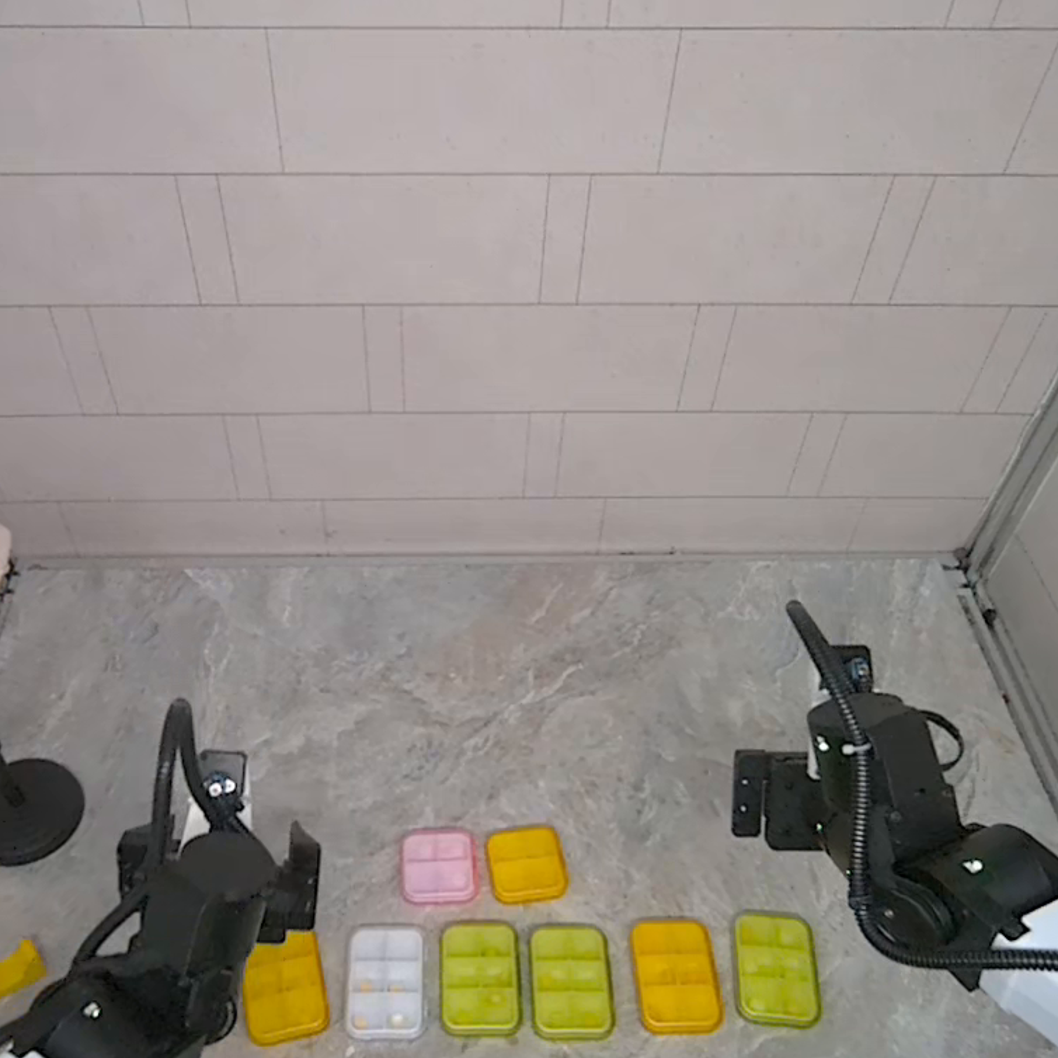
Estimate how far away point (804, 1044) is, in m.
0.868
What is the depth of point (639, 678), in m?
1.125
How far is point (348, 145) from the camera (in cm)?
90.0
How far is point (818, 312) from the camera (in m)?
1.027
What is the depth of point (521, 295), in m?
1.010
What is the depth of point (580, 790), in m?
1.031
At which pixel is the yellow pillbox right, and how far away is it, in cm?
(679, 991), 88.3 cm
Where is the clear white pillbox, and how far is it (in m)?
(385, 973), 0.897 m
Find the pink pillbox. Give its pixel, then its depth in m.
(438, 865), 0.956 m
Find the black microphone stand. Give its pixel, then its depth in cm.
(14, 801), 99.1 cm
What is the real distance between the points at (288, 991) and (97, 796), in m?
0.286
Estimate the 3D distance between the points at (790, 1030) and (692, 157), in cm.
75.9
